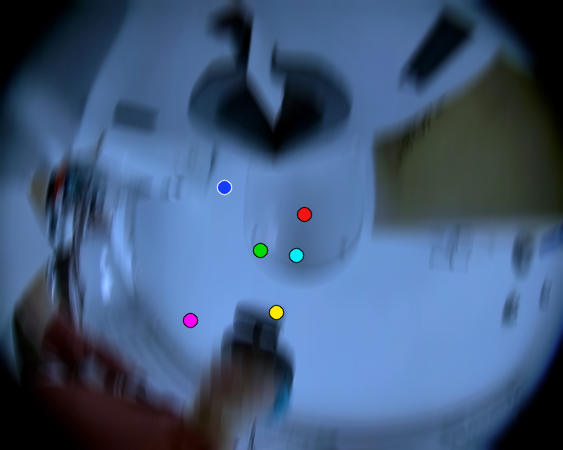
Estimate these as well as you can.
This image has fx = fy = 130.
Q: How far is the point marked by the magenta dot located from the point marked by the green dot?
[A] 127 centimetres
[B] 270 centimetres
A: [A] 127 centimetres
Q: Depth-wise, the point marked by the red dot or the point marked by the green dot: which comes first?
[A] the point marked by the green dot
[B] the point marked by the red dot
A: [B] the point marked by the red dot
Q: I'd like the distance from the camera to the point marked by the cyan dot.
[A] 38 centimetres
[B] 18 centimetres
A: [A] 38 centimetres
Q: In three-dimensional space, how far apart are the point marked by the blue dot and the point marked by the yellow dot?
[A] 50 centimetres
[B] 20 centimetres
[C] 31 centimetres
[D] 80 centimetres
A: [D] 80 centimetres
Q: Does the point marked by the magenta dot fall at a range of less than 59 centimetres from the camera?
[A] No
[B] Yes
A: [A] No
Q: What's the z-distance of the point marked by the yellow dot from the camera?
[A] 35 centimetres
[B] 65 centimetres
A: [B] 65 centimetres
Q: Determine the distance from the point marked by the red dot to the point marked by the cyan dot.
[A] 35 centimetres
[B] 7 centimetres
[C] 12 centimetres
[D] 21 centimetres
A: [C] 12 centimetres
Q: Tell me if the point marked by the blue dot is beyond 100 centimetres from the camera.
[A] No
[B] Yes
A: [A] No
